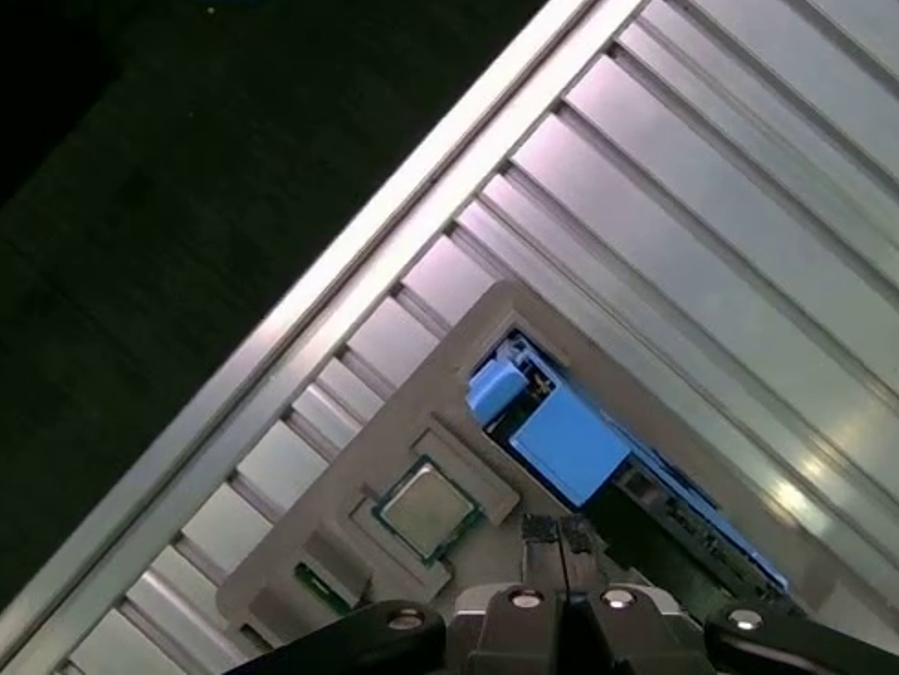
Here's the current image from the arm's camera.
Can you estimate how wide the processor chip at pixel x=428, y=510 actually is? 0.035 m
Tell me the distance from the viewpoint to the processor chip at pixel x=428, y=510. 0.326 m
